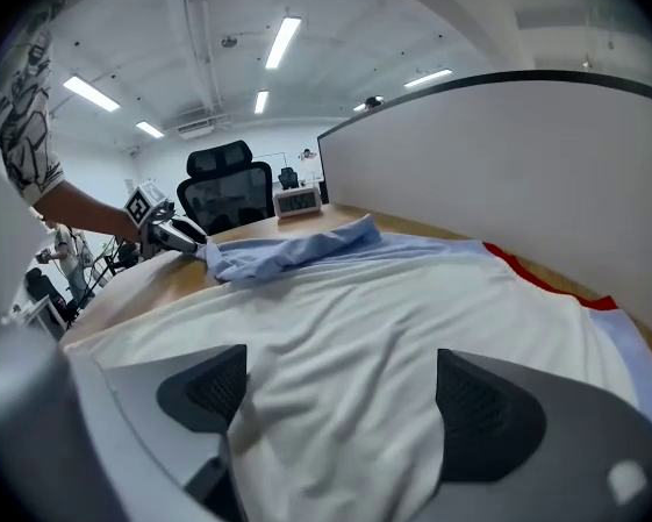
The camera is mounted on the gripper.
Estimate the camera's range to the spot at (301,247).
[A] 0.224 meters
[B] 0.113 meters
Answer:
[A] 0.224 meters
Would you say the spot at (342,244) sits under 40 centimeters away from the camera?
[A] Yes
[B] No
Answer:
[A] Yes
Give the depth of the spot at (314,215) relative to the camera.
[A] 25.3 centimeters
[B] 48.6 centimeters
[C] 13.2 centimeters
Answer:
[B] 48.6 centimeters
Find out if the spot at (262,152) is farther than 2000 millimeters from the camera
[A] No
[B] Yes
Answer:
[B] Yes
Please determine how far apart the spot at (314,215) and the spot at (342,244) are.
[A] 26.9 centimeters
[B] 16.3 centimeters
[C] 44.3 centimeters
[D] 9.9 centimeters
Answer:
[A] 26.9 centimeters
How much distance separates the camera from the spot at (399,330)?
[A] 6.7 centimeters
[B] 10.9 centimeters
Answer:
[B] 10.9 centimeters
